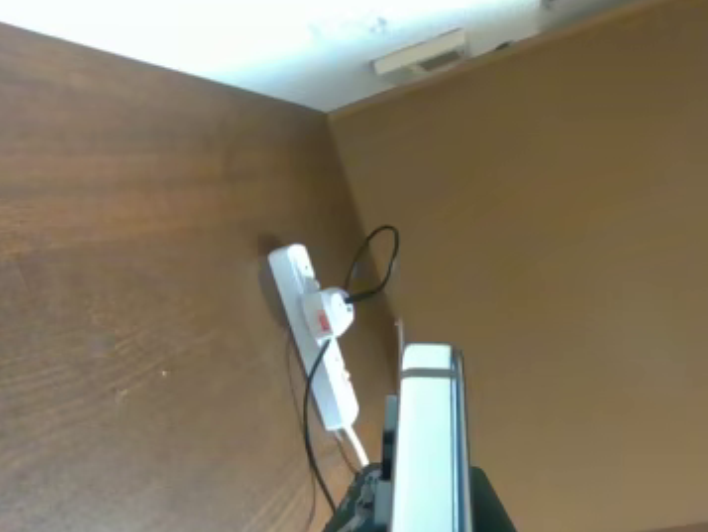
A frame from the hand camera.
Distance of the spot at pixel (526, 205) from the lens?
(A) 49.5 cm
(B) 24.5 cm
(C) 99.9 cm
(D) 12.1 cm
C
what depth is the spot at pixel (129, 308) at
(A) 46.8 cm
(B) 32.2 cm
A
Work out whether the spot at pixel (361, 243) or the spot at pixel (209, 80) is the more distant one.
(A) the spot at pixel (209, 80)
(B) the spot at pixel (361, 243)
B
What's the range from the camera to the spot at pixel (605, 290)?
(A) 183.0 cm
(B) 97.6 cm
B
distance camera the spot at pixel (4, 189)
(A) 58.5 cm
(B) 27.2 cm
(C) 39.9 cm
C
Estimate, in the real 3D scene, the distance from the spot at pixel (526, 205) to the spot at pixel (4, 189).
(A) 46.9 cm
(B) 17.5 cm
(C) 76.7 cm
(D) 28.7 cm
C
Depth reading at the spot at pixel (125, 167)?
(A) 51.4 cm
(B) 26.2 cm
A
